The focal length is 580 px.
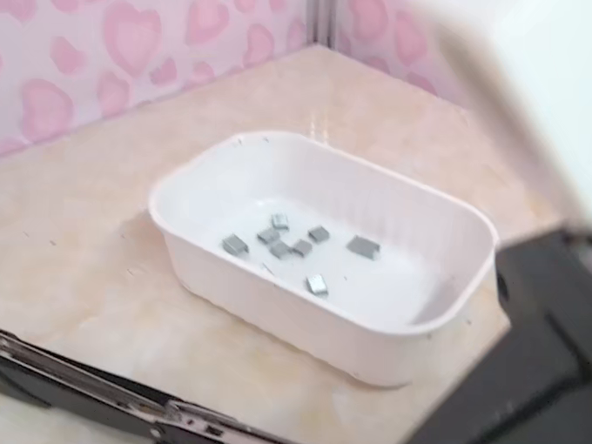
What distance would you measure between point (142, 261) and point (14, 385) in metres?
0.143

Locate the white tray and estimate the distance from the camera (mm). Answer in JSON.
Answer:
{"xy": [299, 333], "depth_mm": 403}

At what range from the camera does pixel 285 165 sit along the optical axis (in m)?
0.539

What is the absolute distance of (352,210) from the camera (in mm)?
521

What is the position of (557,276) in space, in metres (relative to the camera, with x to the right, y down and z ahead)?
(0.058, 0.011, 0.122)

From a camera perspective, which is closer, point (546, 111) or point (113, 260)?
point (546, 111)

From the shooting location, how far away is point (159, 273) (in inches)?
19.26

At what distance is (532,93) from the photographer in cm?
5.6

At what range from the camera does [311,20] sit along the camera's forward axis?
909mm

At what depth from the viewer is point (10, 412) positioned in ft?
1.265

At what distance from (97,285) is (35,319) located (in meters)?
0.049

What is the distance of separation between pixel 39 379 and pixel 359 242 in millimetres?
260

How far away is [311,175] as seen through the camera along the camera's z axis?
1.749 feet

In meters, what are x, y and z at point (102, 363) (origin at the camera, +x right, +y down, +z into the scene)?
(-0.129, 0.093, 0.417)

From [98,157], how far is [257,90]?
0.709 feet

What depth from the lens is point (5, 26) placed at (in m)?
0.625

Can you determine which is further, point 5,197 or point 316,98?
point 316,98

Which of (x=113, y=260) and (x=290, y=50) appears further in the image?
(x=290, y=50)
